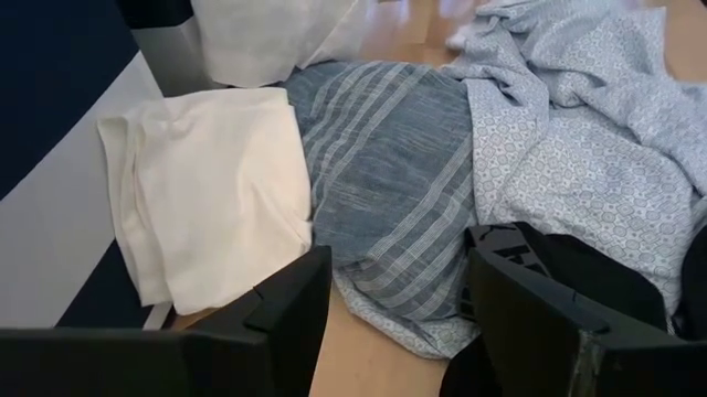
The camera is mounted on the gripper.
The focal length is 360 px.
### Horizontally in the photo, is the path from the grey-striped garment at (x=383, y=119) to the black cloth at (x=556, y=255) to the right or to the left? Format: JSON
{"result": "right"}

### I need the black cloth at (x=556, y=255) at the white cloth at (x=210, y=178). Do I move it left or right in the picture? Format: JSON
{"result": "left"}

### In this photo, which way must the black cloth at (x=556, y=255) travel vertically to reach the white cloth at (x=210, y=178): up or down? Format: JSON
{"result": "up"}

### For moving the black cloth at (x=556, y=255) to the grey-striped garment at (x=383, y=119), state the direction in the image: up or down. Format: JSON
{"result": "up"}

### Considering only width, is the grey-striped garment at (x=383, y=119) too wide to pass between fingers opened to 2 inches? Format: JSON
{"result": true}

